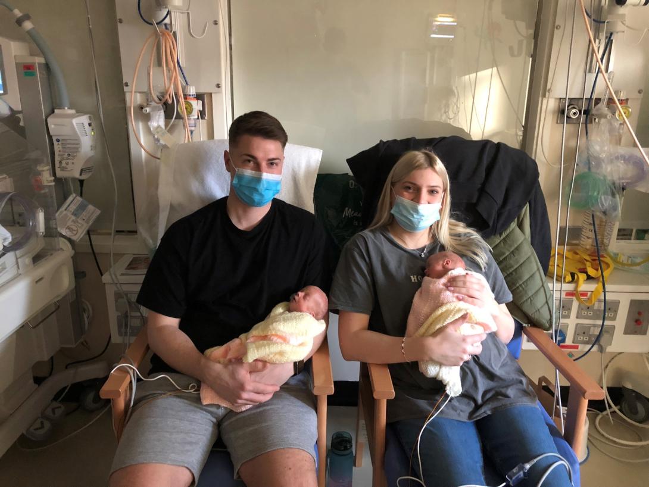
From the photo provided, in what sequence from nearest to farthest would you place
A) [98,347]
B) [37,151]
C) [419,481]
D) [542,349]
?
1. [419,481]
2. [542,349]
3. [37,151]
4. [98,347]

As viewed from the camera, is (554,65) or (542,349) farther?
(554,65)

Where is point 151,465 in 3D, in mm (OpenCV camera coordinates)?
(-436, 559, 1278)

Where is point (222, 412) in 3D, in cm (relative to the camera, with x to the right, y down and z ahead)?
(-30, 50, 151)

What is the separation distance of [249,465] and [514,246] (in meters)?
1.15

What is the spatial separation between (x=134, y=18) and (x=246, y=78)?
488 mm

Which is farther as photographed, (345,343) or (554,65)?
(554,65)

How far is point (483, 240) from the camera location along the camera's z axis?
5.60 ft

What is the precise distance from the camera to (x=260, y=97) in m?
2.23

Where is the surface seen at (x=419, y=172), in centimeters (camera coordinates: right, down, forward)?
(30, -22, 158)

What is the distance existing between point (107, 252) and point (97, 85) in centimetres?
73

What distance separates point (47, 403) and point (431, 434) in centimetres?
174

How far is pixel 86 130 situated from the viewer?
2059 mm

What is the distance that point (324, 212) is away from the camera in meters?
2.13

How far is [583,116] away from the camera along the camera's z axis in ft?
6.98

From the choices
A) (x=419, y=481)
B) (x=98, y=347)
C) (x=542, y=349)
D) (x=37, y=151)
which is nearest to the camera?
(x=419, y=481)

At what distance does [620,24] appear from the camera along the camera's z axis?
196 cm

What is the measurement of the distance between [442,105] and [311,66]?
60cm

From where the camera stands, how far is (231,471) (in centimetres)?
138

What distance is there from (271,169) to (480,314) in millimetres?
761

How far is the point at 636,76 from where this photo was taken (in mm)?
2102

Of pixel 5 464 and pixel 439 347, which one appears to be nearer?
pixel 439 347

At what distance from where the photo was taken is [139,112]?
6.87 ft
